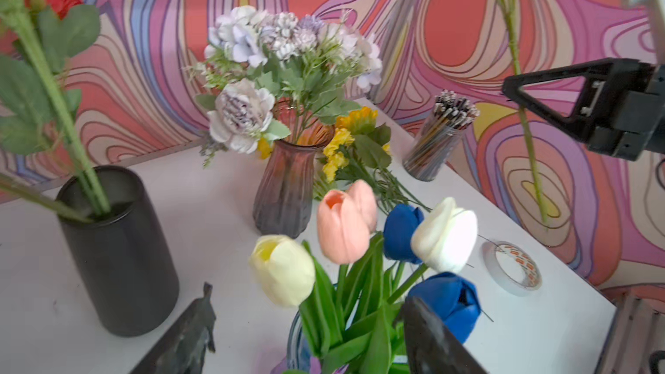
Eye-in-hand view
Should someone behind the camera, looking the same way, grab the black vase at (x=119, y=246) with their right or left hand if they want to reach across their body?
right

A hand reaching in from which edge of the photo is less likely to knock the black vase, left or right?
right

